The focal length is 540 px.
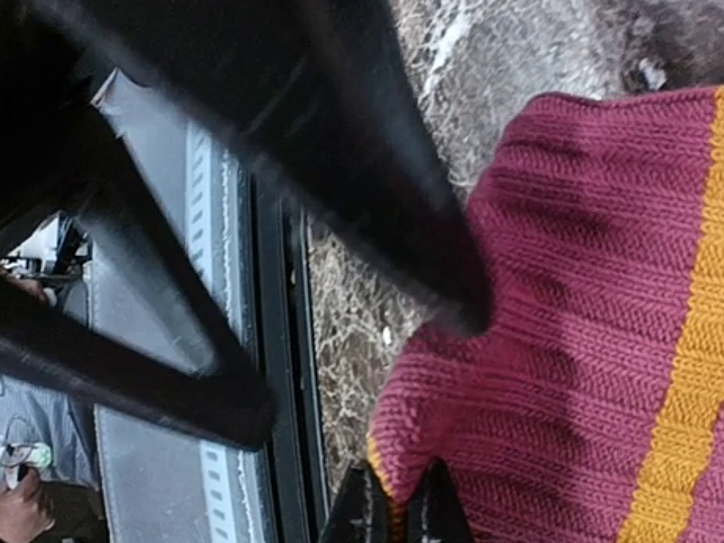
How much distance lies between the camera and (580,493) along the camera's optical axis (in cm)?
8.0

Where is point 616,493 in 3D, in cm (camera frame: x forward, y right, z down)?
(7.7, 4.2, 3.7)

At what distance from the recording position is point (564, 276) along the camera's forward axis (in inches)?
3.39

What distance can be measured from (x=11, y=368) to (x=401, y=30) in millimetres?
148

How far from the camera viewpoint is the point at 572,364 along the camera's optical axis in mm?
84

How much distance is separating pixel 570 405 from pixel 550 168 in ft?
0.135

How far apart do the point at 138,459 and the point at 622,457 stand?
0.422 metres

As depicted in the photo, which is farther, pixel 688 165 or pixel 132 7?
pixel 688 165

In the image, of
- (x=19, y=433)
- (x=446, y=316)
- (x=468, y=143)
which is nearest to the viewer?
(x=446, y=316)

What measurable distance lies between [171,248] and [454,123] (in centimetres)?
8.5

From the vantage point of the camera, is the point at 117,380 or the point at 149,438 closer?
the point at 117,380

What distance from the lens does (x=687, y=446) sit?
0.071m

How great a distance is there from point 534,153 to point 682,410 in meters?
0.051

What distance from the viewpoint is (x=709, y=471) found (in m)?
0.068

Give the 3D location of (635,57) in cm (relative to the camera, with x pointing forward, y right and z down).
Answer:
(10.0, 5.8, -4.7)

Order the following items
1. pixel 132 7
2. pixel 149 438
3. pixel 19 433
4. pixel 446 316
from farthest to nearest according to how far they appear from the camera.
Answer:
pixel 19 433 > pixel 149 438 > pixel 446 316 > pixel 132 7

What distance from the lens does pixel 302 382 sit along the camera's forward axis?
0.206 m

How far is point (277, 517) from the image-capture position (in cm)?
22.2

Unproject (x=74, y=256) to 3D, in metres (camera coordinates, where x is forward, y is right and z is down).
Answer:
(0.789, -0.465, -0.028)

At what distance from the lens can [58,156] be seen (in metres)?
0.089

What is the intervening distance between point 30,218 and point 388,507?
0.256 feet

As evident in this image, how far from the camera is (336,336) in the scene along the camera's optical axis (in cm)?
18.5
